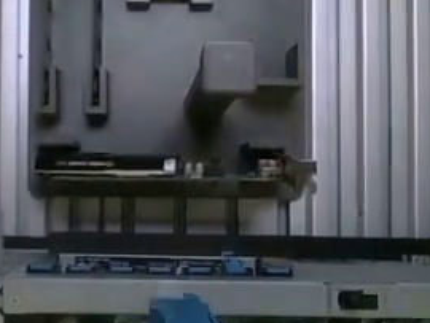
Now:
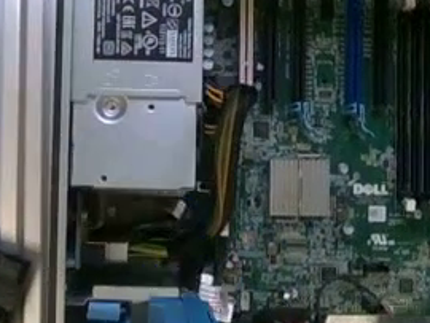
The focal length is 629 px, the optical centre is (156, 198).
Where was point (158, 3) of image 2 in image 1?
out of view
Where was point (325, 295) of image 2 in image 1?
out of view
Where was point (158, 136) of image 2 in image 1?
out of view
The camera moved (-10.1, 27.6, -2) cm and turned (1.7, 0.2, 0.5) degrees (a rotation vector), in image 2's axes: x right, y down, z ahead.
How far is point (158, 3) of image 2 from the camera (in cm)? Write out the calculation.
Same point in image 1: out of view, so can't triangulate
Depth ≈ 31.7 cm
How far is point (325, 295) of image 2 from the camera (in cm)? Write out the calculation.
Same point in image 1: out of view, so can't triangulate
Depth ≈ 46.0 cm
